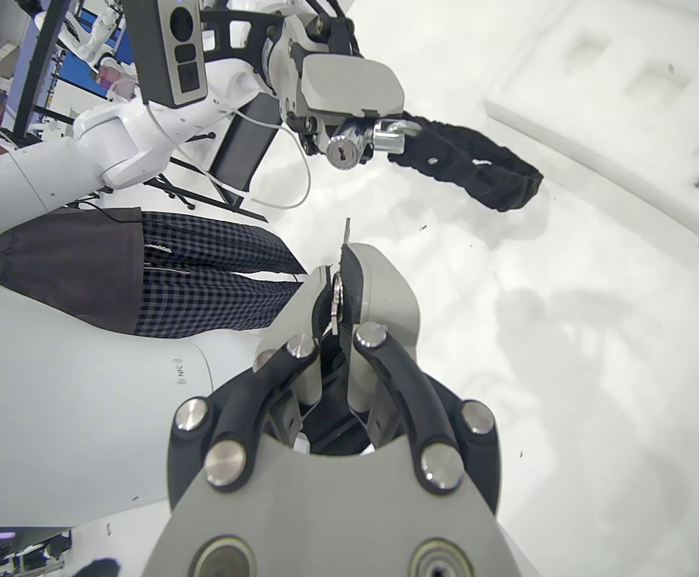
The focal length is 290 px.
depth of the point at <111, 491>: 27 cm
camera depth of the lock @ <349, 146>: 14 cm
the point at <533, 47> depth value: 33 cm
